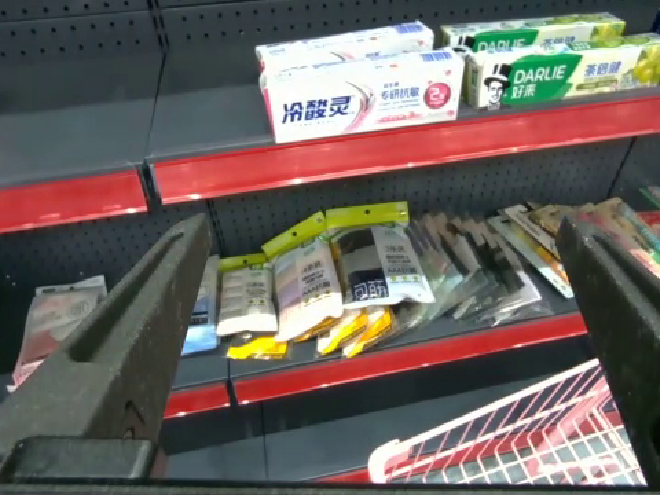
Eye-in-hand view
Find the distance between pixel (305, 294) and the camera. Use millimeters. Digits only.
767

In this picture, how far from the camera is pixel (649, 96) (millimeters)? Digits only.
504

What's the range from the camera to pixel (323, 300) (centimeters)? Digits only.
74.2

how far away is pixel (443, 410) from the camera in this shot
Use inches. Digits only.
43.7

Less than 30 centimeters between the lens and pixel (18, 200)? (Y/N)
N

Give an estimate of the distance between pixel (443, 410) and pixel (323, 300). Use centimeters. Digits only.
56.8

